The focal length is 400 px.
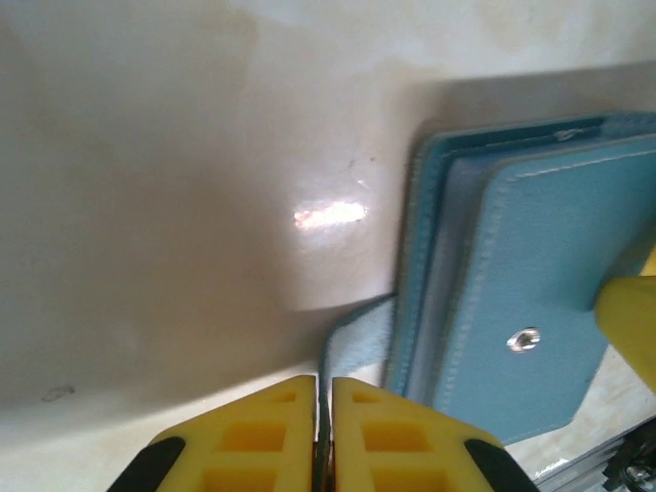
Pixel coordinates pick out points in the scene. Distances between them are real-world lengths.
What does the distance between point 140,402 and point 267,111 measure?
2.64 inches

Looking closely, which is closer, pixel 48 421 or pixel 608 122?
pixel 48 421

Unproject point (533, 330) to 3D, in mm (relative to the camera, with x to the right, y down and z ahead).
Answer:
(56, 21, 105)

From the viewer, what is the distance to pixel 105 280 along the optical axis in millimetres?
70

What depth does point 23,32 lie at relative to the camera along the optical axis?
0.165 feet

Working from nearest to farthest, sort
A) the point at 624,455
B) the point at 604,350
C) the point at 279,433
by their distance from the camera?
the point at 279,433, the point at 604,350, the point at 624,455

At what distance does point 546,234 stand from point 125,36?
8.8 centimetres

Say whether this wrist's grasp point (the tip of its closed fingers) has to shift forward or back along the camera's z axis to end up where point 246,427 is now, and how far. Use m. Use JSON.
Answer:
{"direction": "back", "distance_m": 0.022}

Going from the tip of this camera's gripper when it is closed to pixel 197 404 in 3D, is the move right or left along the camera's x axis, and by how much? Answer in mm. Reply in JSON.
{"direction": "left", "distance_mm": 30}

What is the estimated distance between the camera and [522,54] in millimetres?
85

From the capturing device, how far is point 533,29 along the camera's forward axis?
83mm

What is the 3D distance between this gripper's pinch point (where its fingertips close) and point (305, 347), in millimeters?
13

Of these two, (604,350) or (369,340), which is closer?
(369,340)

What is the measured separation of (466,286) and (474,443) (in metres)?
0.03

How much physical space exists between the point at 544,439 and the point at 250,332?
8.09 inches

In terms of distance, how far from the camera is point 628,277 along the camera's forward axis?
0.346 ft

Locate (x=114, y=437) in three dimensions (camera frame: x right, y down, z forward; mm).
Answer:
(-46, 42, 89)

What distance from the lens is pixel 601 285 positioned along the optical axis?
10.8 cm

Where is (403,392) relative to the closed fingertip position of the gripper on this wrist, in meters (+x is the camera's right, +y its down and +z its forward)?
(0.023, 0.006, 0.021)

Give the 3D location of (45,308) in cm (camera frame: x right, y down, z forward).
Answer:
(-4.7, 1.0, 6.8)

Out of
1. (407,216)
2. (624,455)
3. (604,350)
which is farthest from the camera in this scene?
(624,455)

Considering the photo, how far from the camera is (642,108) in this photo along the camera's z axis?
0.364 ft

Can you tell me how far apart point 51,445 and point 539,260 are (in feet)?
0.37

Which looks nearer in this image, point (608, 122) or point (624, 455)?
point (608, 122)

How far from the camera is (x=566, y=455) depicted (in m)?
0.26

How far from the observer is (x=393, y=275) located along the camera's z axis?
10.1 centimetres

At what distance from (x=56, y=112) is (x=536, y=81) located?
94mm
